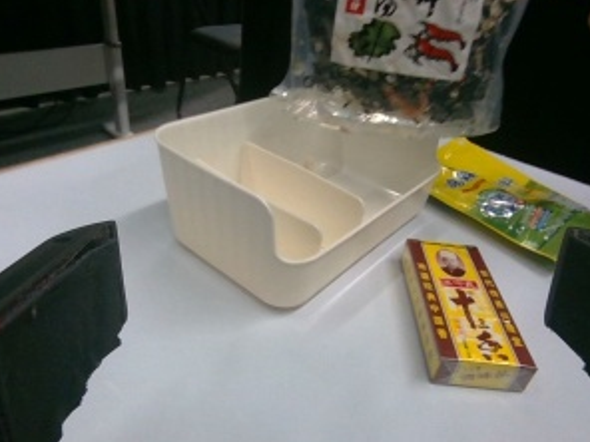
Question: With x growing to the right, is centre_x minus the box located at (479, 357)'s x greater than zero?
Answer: no

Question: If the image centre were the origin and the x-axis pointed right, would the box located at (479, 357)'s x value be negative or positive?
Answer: positive

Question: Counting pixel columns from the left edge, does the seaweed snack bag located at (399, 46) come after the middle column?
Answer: yes

